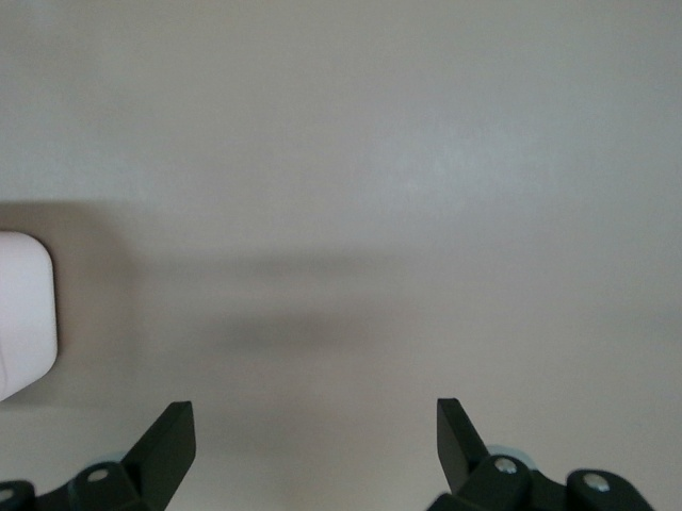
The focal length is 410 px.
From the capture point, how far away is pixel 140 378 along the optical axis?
21.40 inches

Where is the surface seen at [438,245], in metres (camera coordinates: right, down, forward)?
(0.111, -0.014, 0.482)

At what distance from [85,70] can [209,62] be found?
0.158m

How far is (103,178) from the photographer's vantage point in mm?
514

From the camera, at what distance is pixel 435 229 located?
0.480 m

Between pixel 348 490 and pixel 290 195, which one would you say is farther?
pixel 348 490

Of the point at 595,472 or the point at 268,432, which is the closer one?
the point at 595,472

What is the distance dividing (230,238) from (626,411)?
51.7 cm

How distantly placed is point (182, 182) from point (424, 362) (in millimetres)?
369

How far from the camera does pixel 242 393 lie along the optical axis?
531 millimetres

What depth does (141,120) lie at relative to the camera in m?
0.500

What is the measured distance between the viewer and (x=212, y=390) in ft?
1.756

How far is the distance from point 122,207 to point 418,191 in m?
0.368

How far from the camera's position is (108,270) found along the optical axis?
0.529m

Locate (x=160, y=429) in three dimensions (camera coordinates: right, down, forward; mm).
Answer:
(-58, 55, 130)

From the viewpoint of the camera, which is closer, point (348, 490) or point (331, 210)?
point (331, 210)

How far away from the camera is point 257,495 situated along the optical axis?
1.797 feet
